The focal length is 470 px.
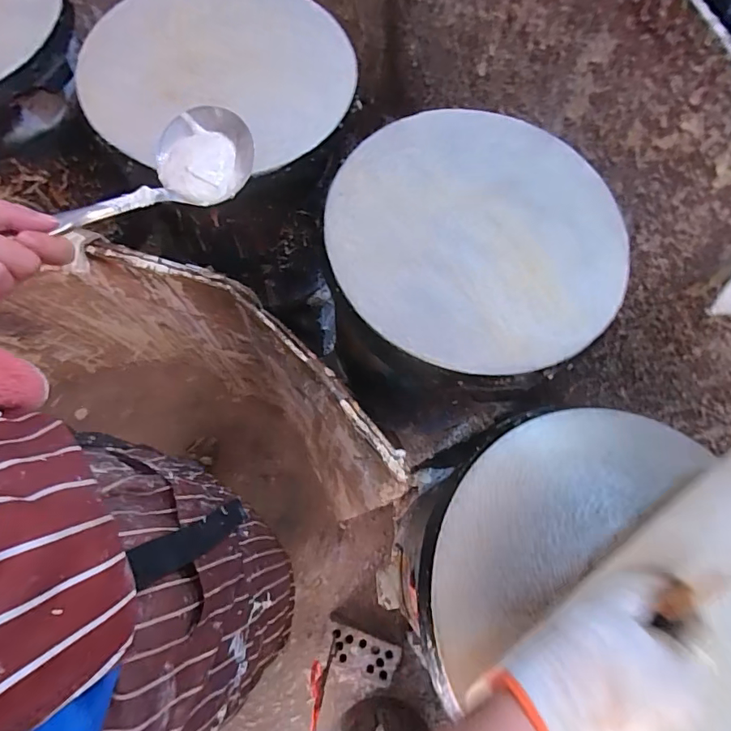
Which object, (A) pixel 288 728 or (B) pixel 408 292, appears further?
(A) pixel 288 728

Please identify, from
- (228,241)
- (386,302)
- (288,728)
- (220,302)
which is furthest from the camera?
(288,728)

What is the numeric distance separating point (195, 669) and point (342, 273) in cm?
42.5

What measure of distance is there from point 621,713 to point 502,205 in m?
0.51

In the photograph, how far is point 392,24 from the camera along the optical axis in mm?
1186

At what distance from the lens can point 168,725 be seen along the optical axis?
1.215 feet

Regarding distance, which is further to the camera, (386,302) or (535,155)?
(535,155)

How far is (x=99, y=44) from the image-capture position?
2.239 feet

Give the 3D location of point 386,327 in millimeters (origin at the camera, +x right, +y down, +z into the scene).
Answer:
(24, -44, 543)

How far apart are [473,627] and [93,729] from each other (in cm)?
32.2

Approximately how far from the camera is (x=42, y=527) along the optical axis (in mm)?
214

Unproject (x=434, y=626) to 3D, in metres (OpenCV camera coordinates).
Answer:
(0.067, 0.250, 0.447)

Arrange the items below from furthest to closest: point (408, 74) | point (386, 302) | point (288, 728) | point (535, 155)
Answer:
1. point (408, 74)
2. point (288, 728)
3. point (535, 155)
4. point (386, 302)

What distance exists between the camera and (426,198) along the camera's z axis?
59.1cm

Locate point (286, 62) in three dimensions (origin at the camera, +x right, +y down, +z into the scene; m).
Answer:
(-0.118, -0.454, 0.697)

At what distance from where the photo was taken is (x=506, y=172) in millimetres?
598

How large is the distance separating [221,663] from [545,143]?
728 millimetres

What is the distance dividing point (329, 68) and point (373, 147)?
7.16 inches

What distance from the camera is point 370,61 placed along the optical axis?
4.308ft

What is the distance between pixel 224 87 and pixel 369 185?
269 millimetres

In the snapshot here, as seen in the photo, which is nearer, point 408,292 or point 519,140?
point 408,292

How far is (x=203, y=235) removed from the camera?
0.77 metres

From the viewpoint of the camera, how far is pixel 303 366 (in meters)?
0.65
